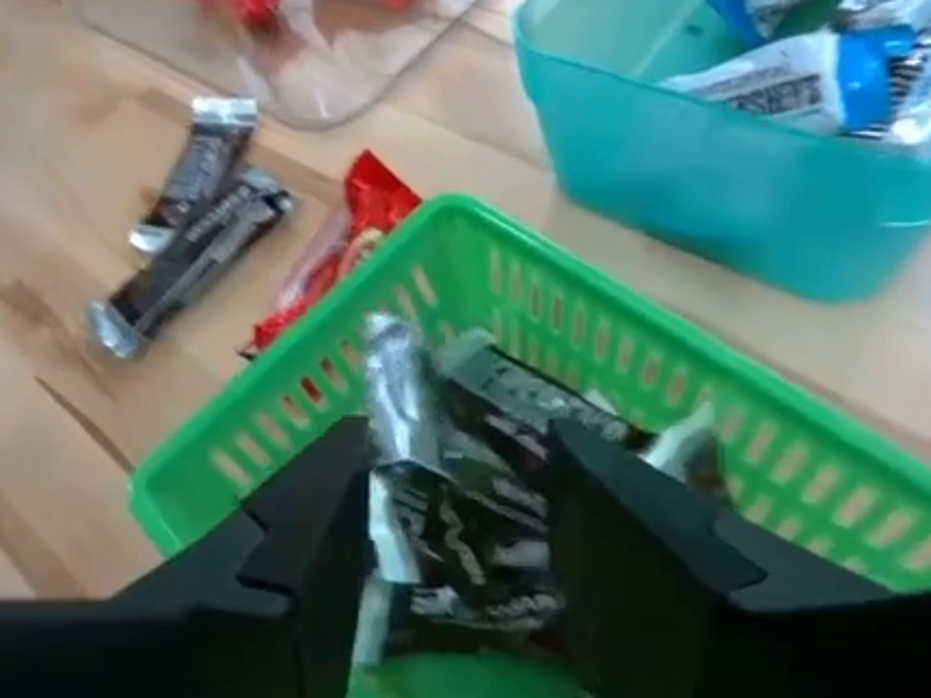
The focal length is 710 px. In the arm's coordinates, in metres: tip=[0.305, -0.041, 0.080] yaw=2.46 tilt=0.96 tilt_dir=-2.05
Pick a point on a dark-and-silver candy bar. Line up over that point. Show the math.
Dark-and-silver candy bar: pixel (409, 461)
Going straight down, the gripper lands at: (530, 565)
Error right in the picture ≈ -0.025 m
Error up in the picture ≈ 0.021 m
Picture right, in the arm's axes = (cos(yaw), sin(yaw)) = (cos(2.46), sin(2.46)) = (-0.777, 0.630)
Picture up, in the arm's axes = (-sin(yaw), cos(yaw)) = (-0.630, -0.777)
Move = error right * picture right + error up * picture up = -0.025 * (-0.777, 0.630) + 0.021 * (-0.630, -0.777) = (0.006, -0.032) m
Target = tip + move = (0.305, -0.041) + (0.006, -0.032) = (0.311, -0.073) m
Length of the move = sqrt(0.006^2 + (-0.032)^2) = 0.033 m
Lined up before moving (within 0.02 m)? 0.033 >= 0.02, so no
